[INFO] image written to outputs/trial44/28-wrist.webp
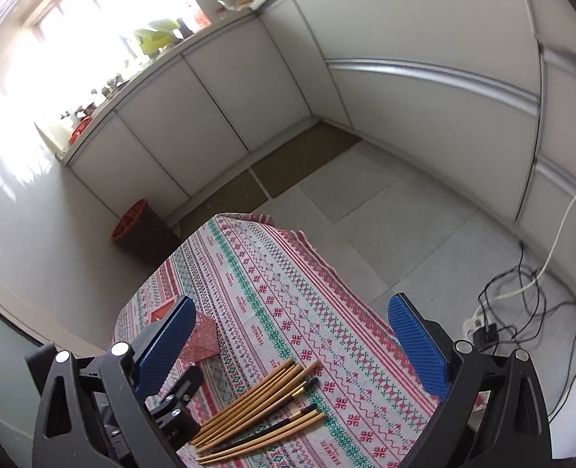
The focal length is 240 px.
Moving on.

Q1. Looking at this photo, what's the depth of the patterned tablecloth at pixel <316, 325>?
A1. Close to 12.8 inches.

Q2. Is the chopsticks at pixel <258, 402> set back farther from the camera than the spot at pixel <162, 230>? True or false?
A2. false

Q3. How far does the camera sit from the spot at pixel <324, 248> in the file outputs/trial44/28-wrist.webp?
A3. Its depth is about 29.3 inches.

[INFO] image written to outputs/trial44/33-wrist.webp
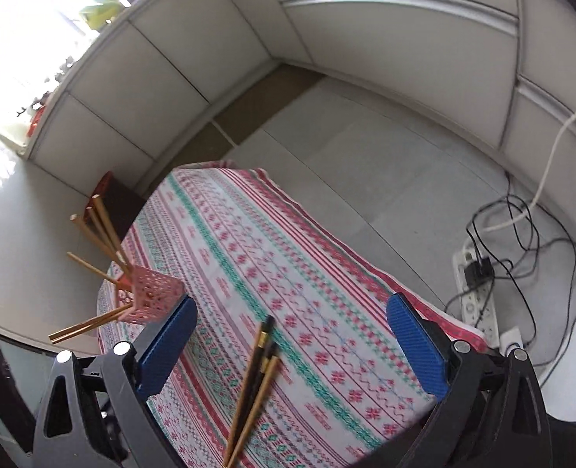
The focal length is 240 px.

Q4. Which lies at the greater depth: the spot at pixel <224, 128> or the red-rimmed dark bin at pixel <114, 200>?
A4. The spot at pixel <224, 128> lies farther out.

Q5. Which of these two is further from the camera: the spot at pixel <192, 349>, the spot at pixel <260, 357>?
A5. The spot at pixel <192, 349> is further away.

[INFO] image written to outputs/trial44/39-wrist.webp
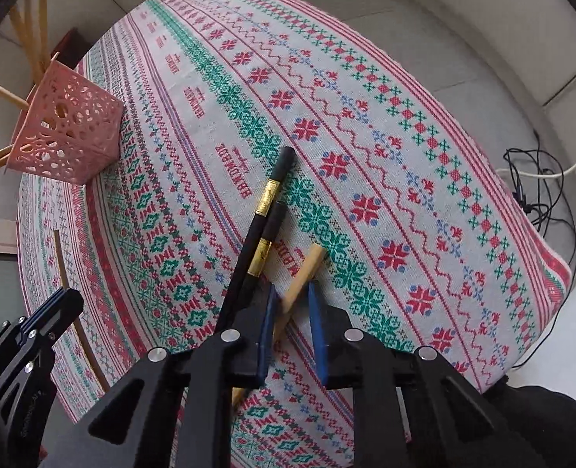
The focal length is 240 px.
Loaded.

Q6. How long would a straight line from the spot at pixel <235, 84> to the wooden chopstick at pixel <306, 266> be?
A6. Roughly 5.2 inches.

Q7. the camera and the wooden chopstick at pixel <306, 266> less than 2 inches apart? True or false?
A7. false

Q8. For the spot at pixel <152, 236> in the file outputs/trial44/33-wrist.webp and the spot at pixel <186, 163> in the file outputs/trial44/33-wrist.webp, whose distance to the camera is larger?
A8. The spot at pixel <186, 163> in the file outputs/trial44/33-wrist.webp, I'd say.

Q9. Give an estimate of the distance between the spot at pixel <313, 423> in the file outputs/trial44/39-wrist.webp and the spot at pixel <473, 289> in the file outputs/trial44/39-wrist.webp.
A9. It comes to 4.9 inches.

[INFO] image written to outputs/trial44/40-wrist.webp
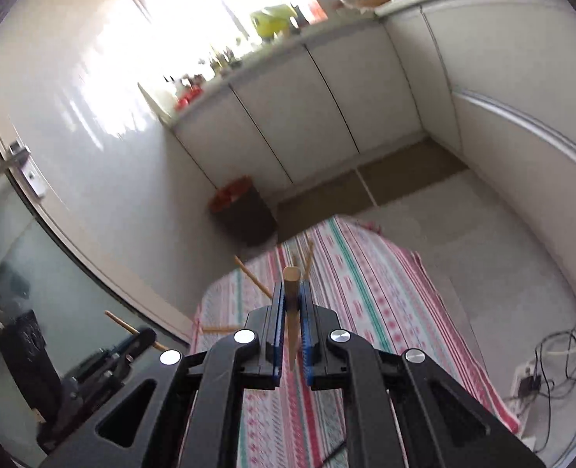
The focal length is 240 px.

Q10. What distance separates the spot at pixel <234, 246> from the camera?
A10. Roughly 51.3 inches from the viewpoint.

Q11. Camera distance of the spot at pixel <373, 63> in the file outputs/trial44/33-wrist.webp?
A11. Depth: 20.5 inches.

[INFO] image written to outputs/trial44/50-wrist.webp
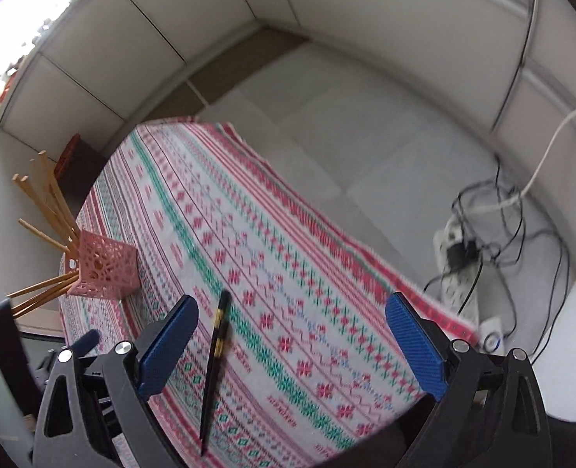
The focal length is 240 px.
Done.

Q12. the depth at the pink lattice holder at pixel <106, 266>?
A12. Somewhere near 9.6 inches.

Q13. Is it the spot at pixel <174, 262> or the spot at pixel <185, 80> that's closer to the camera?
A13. The spot at pixel <174, 262> is closer to the camera.

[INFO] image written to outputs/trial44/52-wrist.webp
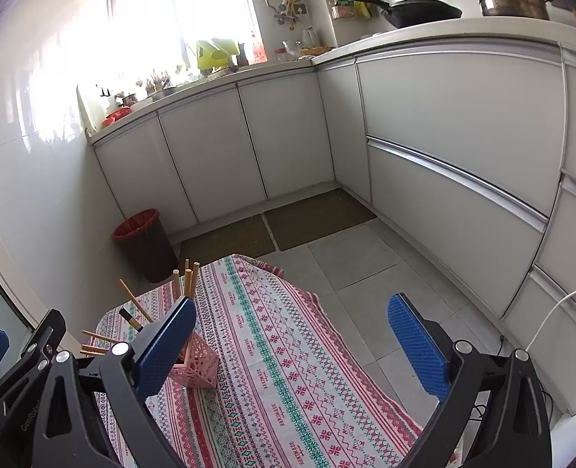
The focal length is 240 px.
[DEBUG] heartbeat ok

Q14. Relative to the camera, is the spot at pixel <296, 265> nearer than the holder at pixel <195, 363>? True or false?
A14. false

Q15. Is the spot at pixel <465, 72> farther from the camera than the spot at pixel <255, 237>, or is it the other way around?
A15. Looks like the spot at pixel <255, 237>.

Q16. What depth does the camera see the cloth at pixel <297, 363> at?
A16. The camera is 14.1 inches from the cloth at pixel <297, 363>.

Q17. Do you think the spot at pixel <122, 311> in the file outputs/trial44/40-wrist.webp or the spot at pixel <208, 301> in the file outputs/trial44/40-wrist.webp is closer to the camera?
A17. The nearer one is the spot at pixel <122, 311> in the file outputs/trial44/40-wrist.webp.

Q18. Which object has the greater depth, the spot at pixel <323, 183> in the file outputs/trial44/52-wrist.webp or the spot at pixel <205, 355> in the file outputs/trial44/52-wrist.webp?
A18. The spot at pixel <323, 183> in the file outputs/trial44/52-wrist.webp is the farther one.

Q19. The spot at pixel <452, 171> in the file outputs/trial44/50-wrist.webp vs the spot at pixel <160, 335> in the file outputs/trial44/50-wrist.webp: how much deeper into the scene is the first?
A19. Around 14.1 inches deeper.

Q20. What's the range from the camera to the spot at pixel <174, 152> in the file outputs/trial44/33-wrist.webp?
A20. About 44.5 inches from the camera.

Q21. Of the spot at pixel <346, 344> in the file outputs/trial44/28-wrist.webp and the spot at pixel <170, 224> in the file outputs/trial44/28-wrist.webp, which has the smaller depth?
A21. I'd say the spot at pixel <346, 344> in the file outputs/trial44/28-wrist.webp.

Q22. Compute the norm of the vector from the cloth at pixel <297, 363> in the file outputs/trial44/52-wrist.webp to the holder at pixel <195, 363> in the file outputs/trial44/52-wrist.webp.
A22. Somewhere around 6.5 inches.

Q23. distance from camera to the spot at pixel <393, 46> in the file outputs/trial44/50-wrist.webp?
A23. Roughly 16.1 inches.

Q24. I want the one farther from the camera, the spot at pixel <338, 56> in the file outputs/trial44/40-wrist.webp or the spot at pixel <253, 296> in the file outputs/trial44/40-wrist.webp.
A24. the spot at pixel <338, 56> in the file outputs/trial44/40-wrist.webp

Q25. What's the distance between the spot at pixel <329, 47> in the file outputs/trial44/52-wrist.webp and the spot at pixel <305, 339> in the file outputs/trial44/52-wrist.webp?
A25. 58.3 inches or so.

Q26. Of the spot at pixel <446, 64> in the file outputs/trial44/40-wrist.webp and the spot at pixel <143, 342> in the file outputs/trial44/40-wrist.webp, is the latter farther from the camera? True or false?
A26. false

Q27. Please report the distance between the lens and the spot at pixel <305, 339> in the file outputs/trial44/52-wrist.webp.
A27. Roughly 15.6 inches.

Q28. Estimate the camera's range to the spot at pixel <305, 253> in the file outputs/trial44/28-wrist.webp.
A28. 17.0 inches.

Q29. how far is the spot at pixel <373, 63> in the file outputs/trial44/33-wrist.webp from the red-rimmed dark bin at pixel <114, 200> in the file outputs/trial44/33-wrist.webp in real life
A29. Close to 43.6 inches.

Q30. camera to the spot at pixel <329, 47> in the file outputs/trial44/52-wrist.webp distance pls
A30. 42.9 inches from the camera.

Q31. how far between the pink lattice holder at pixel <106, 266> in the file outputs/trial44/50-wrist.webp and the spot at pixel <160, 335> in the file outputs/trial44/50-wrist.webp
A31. That's roughly 10.0 inches.

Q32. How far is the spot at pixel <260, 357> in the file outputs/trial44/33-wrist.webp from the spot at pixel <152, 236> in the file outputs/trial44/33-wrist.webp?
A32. My estimate is 14.5 inches.

